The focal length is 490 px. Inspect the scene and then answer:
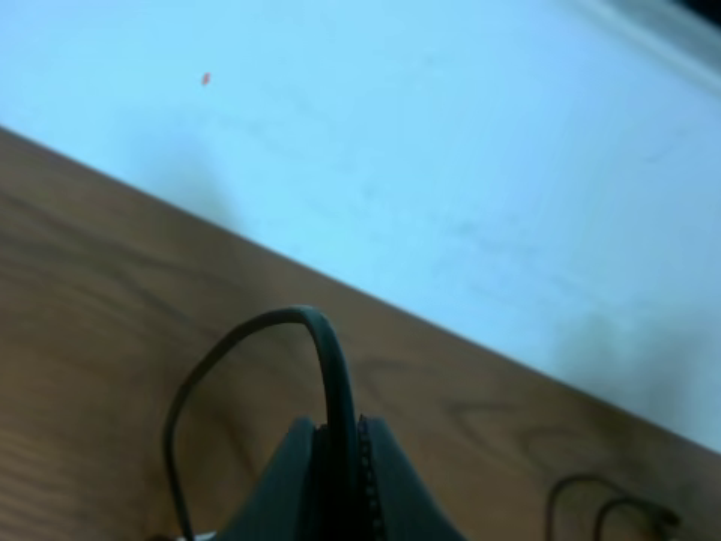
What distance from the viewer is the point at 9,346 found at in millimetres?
381

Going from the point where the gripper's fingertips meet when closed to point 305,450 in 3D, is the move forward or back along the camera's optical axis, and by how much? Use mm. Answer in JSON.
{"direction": "back", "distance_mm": 19}

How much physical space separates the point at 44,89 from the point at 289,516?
53.2cm

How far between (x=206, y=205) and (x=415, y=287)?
0.819ft

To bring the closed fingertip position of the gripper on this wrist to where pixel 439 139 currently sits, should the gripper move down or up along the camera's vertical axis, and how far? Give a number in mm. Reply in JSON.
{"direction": "up", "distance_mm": 147}

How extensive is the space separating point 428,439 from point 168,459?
25.4 centimetres

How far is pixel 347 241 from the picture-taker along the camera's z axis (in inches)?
20.78

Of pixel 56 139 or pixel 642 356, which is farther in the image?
pixel 642 356

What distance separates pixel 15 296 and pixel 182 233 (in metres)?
0.167

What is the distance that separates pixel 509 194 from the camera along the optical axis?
45.2 cm

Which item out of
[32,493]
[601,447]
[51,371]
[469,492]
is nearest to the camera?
[32,493]

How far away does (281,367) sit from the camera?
1.568ft

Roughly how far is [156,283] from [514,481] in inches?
16.62

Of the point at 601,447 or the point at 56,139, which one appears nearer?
the point at 56,139

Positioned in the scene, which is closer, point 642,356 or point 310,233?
point 310,233

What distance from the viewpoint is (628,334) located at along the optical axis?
556 millimetres

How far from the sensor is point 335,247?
1.760 ft

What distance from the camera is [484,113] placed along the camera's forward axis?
40.1 centimetres

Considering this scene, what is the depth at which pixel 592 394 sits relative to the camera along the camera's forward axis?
650 millimetres

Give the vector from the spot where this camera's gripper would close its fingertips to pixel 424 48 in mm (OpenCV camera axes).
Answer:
(53, -203, 278)

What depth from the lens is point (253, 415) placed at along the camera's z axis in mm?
437

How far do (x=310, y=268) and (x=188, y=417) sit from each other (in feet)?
0.724

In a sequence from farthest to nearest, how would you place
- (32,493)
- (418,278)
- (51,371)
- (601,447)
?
1. (601,447)
2. (418,278)
3. (51,371)
4. (32,493)

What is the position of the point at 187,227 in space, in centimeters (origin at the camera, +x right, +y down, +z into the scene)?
(-18.9, -4.7, 52.4)

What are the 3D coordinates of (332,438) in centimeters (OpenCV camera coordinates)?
(-0.5, 2.9, 8.5)

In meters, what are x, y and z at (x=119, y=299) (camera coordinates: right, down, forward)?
(-0.225, 0.027, 0.444)

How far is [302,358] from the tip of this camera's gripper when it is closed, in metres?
0.406
